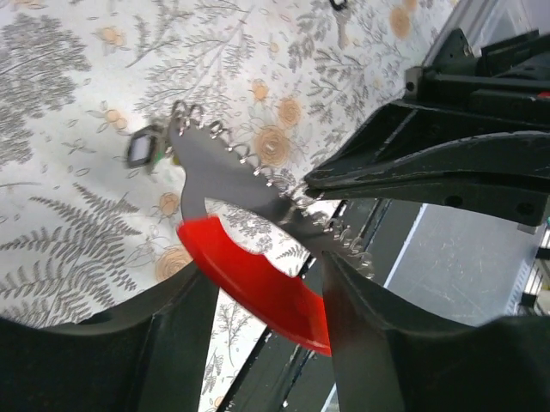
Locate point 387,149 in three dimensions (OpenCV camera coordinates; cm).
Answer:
(6.3, -3.5, 19.2)

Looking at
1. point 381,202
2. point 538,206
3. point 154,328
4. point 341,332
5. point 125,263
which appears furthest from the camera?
point 381,202

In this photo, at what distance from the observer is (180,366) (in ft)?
0.274

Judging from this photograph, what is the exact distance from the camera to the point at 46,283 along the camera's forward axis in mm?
238

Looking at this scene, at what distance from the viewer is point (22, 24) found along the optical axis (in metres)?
0.221

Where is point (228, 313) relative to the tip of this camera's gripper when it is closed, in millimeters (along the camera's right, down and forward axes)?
(-43, 79, 168)

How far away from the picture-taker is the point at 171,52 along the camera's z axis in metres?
0.274

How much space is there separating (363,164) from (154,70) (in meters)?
0.188

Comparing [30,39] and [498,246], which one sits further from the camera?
[498,246]

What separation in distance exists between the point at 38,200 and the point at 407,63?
17.17 inches

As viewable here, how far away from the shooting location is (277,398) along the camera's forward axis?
35.0 centimetres

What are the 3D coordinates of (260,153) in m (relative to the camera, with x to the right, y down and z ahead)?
(-0.016, -0.056, 0.325)

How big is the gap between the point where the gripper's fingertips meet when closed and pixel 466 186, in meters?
0.108

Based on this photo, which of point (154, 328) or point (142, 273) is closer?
point (154, 328)

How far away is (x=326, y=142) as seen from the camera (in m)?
0.369

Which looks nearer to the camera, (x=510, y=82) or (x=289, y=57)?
(x=510, y=82)

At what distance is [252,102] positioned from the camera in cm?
31.7

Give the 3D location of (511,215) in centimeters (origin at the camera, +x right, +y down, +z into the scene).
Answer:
(12.0, 0.2, 16.9)

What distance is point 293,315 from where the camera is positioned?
138 mm

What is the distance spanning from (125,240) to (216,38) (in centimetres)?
19.1

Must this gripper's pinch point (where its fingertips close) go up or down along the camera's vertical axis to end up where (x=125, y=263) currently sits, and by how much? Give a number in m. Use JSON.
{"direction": "down", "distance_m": 0.023}

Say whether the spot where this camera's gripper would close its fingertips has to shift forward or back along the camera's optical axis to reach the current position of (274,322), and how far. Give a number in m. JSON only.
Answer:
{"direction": "back", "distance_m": 0.020}

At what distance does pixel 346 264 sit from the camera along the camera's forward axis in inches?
4.74

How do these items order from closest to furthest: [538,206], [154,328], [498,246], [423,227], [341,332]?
[154,328], [341,332], [538,206], [423,227], [498,246]

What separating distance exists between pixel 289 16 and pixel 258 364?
1.153ft

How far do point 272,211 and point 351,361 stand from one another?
4.32 inches

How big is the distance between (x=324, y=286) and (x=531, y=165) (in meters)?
0.112
